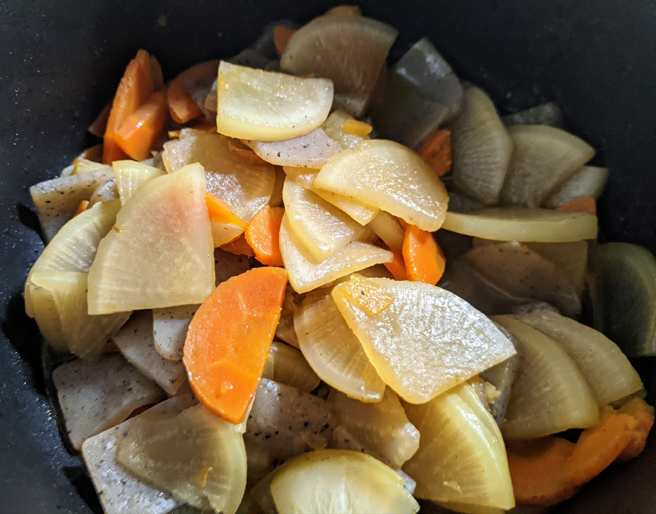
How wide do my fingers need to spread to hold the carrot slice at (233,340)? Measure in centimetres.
2.2 cm
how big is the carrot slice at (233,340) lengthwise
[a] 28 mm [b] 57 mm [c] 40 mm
[c]
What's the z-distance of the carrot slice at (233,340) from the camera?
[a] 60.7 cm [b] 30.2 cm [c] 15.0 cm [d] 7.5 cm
[c]
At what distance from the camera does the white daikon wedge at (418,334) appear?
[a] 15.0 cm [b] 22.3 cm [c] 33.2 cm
[a]
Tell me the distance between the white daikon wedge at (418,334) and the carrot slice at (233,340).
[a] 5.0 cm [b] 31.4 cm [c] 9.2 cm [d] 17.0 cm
[a]
